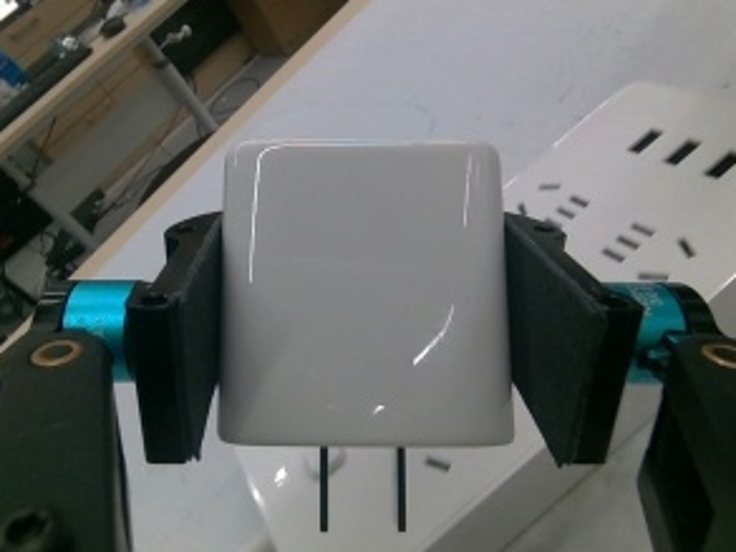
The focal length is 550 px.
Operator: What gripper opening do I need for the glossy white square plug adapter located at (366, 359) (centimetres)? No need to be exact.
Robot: 4 centimetres.
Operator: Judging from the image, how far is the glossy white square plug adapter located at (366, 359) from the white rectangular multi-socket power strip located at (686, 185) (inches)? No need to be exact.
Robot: 6 inches.
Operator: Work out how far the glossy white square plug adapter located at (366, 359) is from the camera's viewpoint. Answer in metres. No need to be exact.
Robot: 0.08 metres.
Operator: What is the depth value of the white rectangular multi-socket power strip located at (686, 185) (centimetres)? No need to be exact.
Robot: 18 centimetres.
